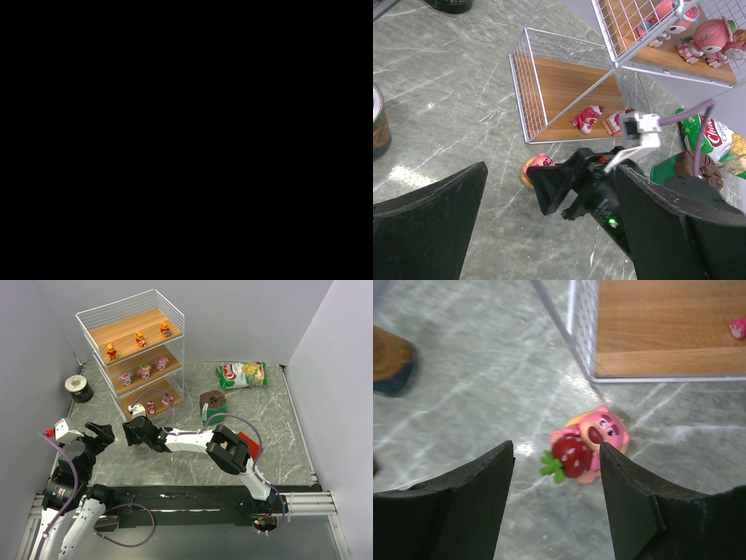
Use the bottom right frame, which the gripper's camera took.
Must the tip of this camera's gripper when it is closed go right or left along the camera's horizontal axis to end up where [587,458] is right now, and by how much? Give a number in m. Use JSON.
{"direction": "right", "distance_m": 0.021}

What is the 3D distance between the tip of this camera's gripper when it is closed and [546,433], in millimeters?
69

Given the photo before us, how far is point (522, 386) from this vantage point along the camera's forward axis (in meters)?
0.230

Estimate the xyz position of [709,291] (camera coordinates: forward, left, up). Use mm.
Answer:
(179, -116, 100)

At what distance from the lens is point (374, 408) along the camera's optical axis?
28.4cm

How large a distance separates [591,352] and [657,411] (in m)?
0.078

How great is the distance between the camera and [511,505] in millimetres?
219

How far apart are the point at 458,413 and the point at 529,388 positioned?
86 millimetres

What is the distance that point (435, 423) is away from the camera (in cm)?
25.6

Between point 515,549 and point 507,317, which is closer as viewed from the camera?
point 515,549

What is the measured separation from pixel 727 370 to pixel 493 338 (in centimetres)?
21.9

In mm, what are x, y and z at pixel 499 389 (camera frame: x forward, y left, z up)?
(237, 66, 30)

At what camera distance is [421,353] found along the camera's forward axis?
0.895ft

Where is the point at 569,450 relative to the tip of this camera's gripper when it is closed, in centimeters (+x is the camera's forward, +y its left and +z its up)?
(0.7, -0.9, -0.3)

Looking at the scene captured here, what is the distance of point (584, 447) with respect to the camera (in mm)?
161

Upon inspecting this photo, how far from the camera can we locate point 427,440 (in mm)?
256

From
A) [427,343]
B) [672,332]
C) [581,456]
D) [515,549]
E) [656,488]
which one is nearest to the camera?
[656,488]

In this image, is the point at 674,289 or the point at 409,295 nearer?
the point at 674,289

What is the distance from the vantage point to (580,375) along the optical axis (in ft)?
0.704

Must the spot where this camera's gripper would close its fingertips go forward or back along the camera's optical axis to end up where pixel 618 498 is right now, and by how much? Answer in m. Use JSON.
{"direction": "back", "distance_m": 0.055}

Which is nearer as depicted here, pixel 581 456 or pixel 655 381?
pixel 581 456

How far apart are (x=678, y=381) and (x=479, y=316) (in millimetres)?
217

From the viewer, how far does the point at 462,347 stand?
25.7 centimetres

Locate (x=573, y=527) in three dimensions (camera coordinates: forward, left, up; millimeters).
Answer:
(201, -9, -95)

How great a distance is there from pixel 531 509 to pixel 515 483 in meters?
0.029

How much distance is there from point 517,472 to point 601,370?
0.124 metres

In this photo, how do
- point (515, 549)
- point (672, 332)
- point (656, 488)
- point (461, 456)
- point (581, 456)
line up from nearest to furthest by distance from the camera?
point (656, 488) < point (581, 456) < point (672, 332) < point (515, 549) < point (461, 456)
